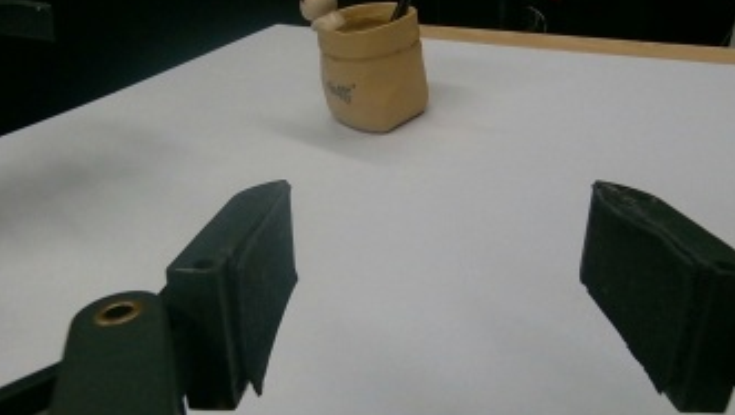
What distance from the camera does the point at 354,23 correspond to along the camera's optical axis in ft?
1.21

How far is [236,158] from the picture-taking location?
0.37 m

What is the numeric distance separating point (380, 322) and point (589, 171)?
15.2 cm

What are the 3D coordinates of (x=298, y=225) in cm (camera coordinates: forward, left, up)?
(28.3, 3.9, -1.0)

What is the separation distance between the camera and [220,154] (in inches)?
14.95

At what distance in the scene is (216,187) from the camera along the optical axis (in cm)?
33.8

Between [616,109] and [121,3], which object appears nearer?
[616,109]

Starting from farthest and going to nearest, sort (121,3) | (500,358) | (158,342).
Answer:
(121,3)
(500,358)
(158,342)

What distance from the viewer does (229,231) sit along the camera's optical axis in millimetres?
82

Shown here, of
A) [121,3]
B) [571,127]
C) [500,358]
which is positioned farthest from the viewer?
[121,3]

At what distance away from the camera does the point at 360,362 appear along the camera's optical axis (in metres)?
0.20

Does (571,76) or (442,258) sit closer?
(442,258)

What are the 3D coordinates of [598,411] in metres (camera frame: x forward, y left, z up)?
(0.159, -0.078, -0.069)

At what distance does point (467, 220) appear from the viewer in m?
0.26

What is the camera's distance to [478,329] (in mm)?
197

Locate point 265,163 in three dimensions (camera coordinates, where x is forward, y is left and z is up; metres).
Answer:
(0.353, 0.073, 0.032)

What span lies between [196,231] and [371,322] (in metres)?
0.14

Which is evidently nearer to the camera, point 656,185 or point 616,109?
point 656,185

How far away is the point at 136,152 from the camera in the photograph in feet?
1.34

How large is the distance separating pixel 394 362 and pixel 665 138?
21.8 cm

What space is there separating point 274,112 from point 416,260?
24.6 centimetres

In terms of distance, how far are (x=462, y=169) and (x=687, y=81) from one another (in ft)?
0.62

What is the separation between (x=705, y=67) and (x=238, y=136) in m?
0.37
